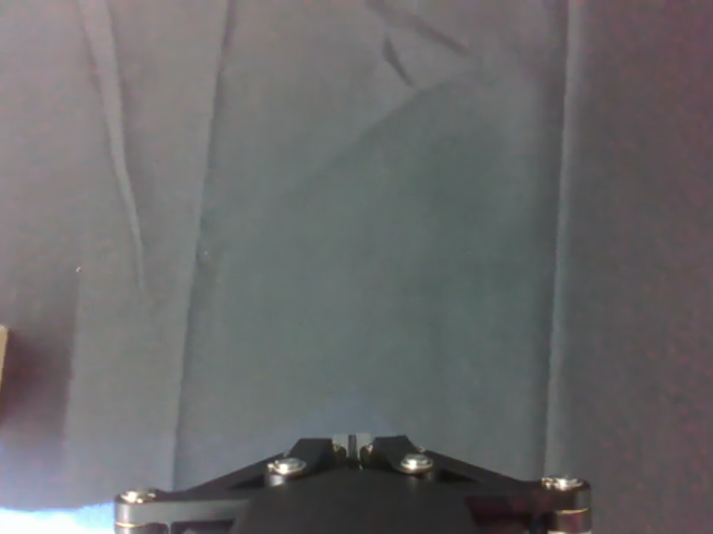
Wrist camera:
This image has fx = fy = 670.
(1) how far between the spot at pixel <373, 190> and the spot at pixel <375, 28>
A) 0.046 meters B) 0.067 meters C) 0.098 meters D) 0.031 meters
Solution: C) 0.098 meters
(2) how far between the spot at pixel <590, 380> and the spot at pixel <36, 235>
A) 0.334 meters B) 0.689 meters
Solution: A) 0.334 meters
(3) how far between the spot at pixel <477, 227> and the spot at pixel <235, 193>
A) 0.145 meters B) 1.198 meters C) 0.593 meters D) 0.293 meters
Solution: A) 0.145 meters
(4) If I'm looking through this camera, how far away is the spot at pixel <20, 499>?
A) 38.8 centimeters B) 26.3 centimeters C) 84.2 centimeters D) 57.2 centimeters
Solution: A) 38.8 centimeters
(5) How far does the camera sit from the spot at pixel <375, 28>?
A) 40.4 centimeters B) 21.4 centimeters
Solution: A) 40.4 centimeters
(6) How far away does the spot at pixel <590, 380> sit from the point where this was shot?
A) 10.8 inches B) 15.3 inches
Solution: B) 15.3 inches
